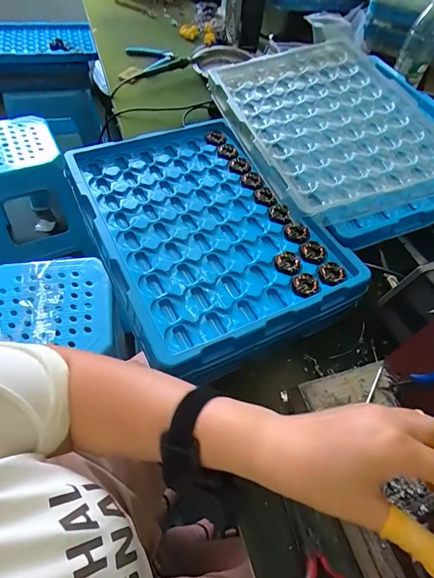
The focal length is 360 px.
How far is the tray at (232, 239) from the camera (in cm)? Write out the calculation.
Endpoints: (109, 142), (213, 380)
True size ≈ 35.0 cm
Size in the image = √((213 - 109)² + (380 - 142)²) = 260 px
Distance = focal length · true size / size in the image = 360 · 35.0 / 260 = 48.5 cm
